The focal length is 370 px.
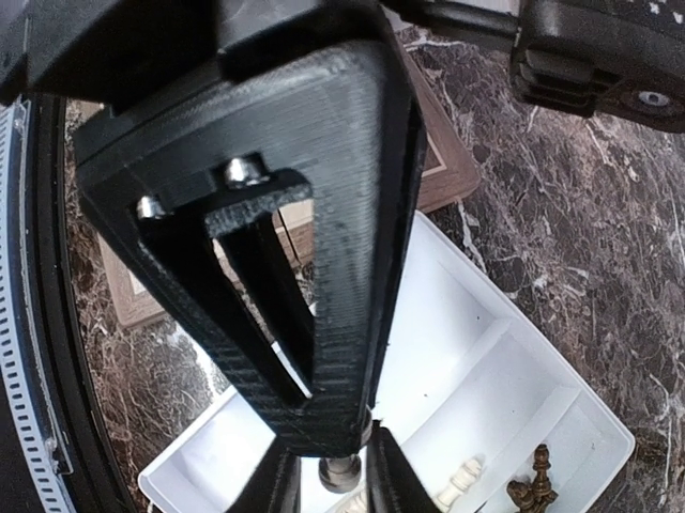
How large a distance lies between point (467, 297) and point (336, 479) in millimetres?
193

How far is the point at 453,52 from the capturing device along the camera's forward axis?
292 mm

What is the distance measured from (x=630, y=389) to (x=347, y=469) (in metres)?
0.310

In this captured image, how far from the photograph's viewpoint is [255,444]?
24.1cm

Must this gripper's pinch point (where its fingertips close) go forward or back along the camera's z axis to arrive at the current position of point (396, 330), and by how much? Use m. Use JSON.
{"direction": "forward", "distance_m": 0.158}

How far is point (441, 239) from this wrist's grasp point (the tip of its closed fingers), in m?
0.159

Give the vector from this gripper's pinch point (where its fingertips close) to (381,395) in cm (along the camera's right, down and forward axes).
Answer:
(3.4, 4.6, 15.1)

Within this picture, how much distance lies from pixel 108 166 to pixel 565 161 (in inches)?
13.19

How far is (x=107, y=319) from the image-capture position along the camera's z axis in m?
0.262

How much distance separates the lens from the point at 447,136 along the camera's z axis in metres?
0.252

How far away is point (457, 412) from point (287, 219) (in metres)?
0.184

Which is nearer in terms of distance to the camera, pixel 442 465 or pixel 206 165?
pixel 206 165

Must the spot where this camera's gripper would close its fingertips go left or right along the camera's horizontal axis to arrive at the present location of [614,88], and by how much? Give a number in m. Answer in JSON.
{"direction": "right", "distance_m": 0.055}

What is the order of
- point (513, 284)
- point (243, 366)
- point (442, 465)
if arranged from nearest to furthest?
point (243, 366) < point (442, 465) < point (513, 284)

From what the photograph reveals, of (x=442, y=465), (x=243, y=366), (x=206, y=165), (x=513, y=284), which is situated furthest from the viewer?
(x=513, y=284)

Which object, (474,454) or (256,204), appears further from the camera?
(474,454)

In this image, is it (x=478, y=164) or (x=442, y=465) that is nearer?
(x=442, y=465)

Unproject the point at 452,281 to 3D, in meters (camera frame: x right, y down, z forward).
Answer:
(0.086, 0.018, 0.256)

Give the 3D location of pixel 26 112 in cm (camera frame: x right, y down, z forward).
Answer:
(-35.3, -16.6, 29.7)

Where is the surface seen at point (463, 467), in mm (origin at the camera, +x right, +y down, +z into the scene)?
(97, 156, 230)

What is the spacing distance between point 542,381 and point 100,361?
0.357 m

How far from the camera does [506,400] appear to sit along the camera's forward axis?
9.46 inches

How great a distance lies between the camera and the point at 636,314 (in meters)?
0.249

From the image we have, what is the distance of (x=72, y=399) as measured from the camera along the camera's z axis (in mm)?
250

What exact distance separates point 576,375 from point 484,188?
0.519ft

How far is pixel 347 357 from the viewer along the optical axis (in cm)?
6.6

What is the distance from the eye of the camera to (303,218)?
244mm
